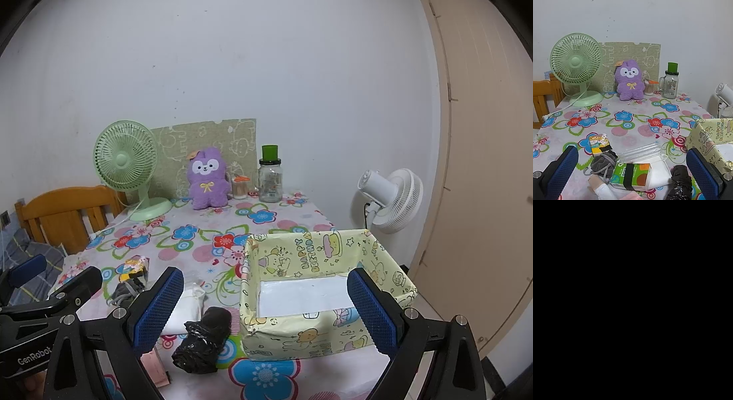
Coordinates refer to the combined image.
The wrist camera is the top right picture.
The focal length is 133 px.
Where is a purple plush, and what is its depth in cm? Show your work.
Location: (629, 80)
Edges: (616, 82), (642, 78)
Size in the image = √((642 − 616)² + (82 − 78)²) = 26 px
Real size ≈ 13.4 cm
Depth = focal length × real size / size in the image = 133 × 13.4 / 26 = 68.5 cm
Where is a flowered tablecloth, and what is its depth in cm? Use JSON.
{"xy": [630, 124], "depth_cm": 46.4}
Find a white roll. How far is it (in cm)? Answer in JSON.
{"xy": [608, 198], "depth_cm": 20.6}
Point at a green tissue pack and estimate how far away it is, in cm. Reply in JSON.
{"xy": [631, 176], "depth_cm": 23.4}
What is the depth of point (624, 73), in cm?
65.0
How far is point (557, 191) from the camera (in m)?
0.065
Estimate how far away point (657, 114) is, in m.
0.533
